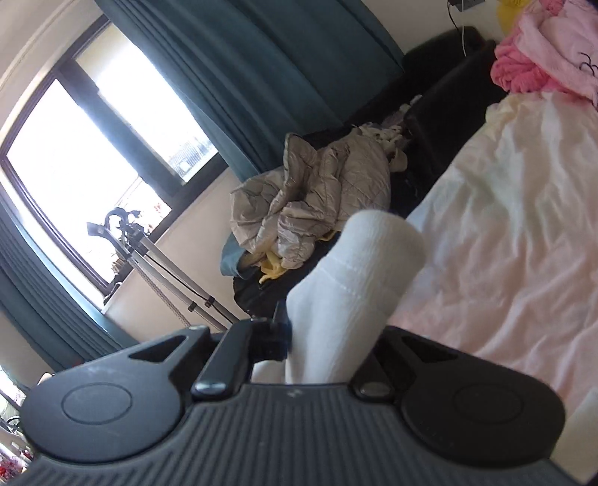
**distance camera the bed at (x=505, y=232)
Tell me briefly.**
Depth: 0.26 m.

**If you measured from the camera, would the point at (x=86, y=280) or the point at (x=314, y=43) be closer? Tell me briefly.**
the point at (x=314, y=43)

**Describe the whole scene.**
A tilted view shows a room with a bright, dark-framed window, blue drapes and pale walls. A puffy beige item is heaped on dark furniture, and a pale, rumpled bedspread with pink fabric on it is at the right. In the foreground, a black gripper holds a piece of white fabric.

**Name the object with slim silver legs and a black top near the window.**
A tripod-like stand

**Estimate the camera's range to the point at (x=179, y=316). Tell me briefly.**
I'd say 1.04 m.

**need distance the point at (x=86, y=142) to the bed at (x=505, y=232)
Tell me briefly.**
I get 1.94 m.

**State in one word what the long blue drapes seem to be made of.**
Fabric

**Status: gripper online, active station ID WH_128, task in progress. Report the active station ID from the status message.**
The active station ID is WH_128.

